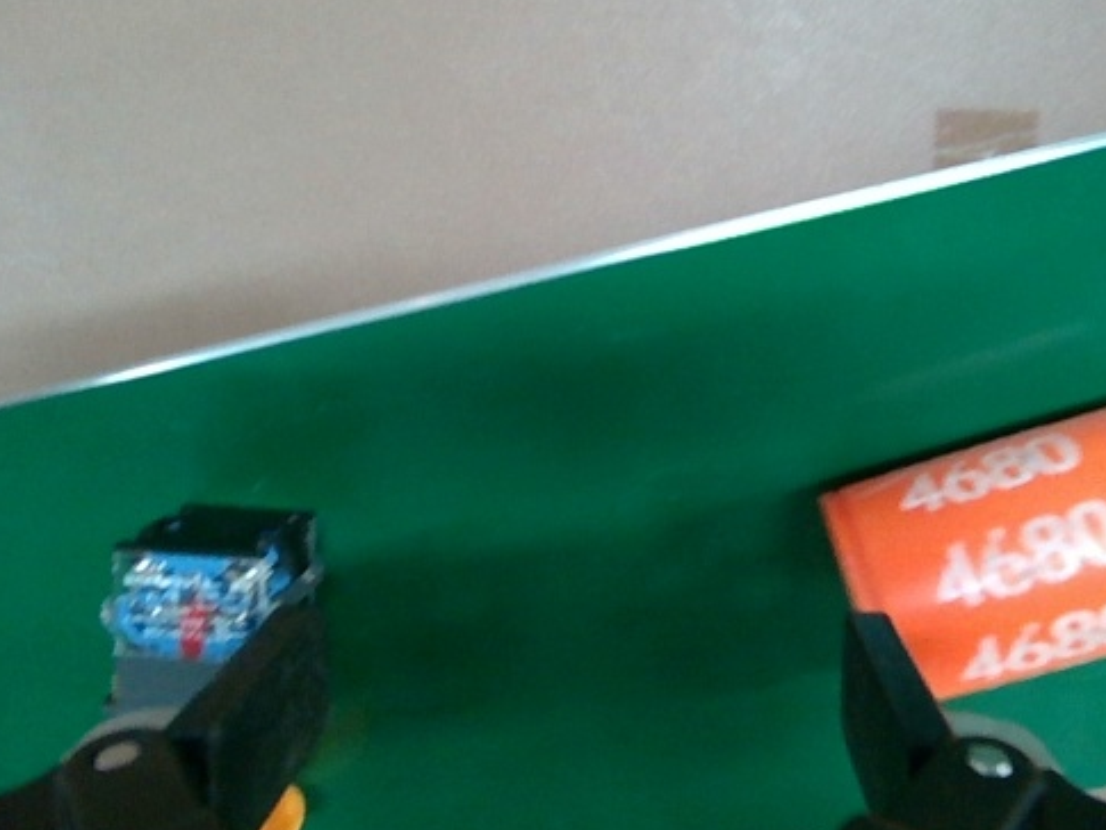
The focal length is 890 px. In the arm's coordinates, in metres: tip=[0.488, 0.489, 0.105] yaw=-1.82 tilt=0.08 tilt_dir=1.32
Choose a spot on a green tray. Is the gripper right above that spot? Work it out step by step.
Green tray: pixel (562, 470)
Going straight down, the gripper lands at: (618, 547)
Offset right in the image ≈ -0.013 m
Offset up in the image ≈ 0.018 m
Image right, in the arm's axes = (cos(yaw), sin(yaw)) = (cos(-1.82), sin(-1.82)) = (-0.247, -0.969)
Image up, in the arm's axes = (-sin(yaw), cos(yaw)) = (0.969, -0.247)
Move = offset right × image right + offset up × image up = -0.013 × (-0.247, -0.969) + 0.018 × (0.969, -0.247) = (0.021, 0.008) m
Goal = tip + move = (0.488, 0.489) + (0.021, 0.008) = (0.509, 0.497) m
Length of the move = √(0.021² + 0.008²) = 0.022 m
Lined up (within 0.02 m)? 0.022 ≥ 0.02, so no
